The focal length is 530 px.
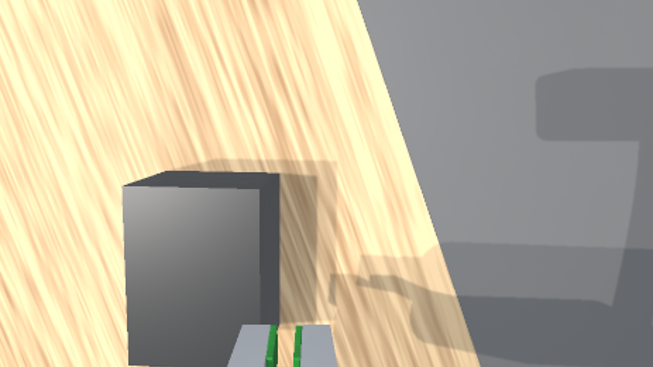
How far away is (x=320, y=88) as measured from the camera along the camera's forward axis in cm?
22.2

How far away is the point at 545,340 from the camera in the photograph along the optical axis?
0.759ft

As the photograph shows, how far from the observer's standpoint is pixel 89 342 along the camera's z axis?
0.815 feet

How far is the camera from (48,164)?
0.24 m

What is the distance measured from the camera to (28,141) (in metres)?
0.24

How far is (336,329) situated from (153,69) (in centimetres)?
13.9

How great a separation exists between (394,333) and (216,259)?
0.09m

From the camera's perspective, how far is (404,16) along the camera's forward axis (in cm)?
21.5

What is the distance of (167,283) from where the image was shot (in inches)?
7.64

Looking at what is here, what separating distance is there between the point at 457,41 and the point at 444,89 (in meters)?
0.02

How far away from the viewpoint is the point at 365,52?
8.59 inches

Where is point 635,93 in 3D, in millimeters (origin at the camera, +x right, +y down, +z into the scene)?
(124, -36, 213)

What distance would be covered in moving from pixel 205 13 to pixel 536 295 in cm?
18.5

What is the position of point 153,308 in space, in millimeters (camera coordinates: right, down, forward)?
(-64, 46, 196)
